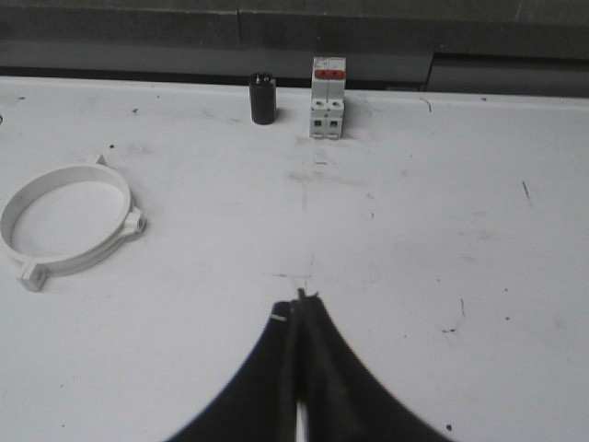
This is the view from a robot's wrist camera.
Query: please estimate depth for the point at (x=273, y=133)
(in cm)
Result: approx. 52.4 cm
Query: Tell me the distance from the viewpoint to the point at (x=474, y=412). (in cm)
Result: approx. 32.1 cm
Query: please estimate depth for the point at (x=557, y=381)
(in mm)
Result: approx. 335 mm
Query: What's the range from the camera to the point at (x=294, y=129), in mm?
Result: approx. 529 mm
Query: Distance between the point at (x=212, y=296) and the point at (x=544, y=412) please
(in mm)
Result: approx. 262 mm
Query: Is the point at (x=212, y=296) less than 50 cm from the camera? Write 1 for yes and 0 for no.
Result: 1
